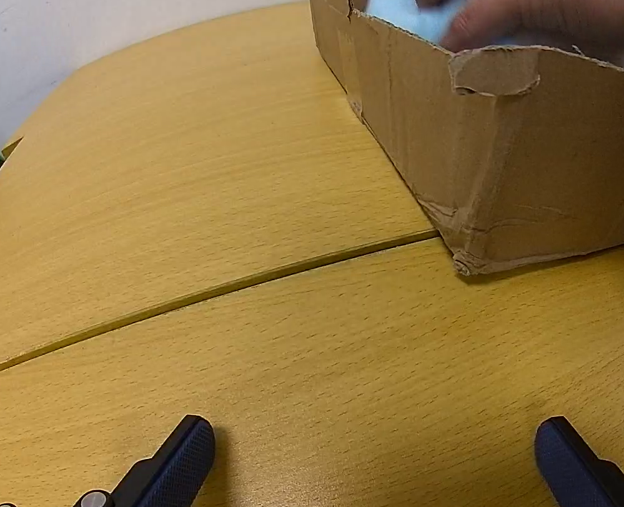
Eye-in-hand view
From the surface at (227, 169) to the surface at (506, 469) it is 19 cm.
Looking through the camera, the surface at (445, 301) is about 13 cm away.
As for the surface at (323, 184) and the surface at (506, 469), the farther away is the surface at (323, 184).
